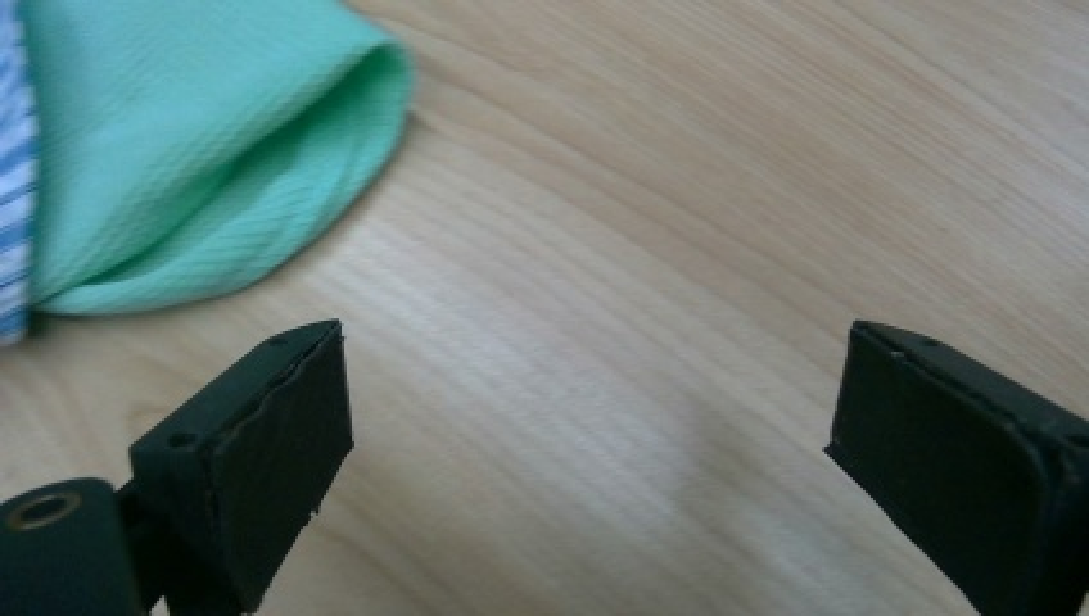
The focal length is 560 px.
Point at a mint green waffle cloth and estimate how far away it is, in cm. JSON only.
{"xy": [224, 103], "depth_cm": 14.0}
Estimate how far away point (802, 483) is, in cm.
12.3
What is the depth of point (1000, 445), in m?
0.061
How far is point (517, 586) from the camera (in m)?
0.114
